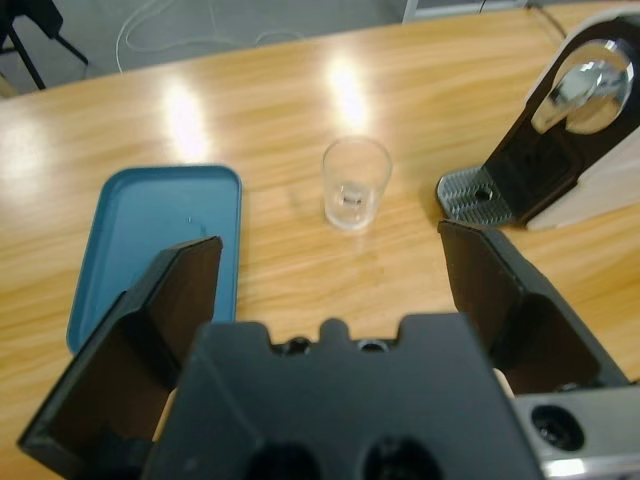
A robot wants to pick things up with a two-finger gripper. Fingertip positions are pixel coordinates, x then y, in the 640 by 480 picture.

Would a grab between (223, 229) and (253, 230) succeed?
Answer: Yes

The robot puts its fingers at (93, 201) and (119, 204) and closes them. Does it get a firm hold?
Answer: Yes

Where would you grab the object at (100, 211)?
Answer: [[81, 253], [106, 252]]

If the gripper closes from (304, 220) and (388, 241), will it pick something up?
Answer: No

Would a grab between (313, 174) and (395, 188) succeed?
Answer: Yes

